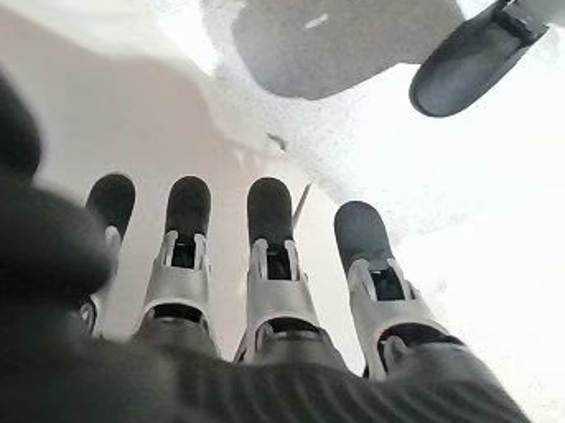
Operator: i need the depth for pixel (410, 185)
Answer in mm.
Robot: approximately 597 mm
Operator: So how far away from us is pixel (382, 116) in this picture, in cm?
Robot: approximately 58.9 cm
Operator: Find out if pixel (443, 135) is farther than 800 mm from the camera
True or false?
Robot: false
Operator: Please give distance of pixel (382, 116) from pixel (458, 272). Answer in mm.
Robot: approximately 198 mm
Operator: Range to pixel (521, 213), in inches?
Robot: approximately 23.3 in
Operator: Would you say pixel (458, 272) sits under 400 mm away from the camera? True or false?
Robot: false
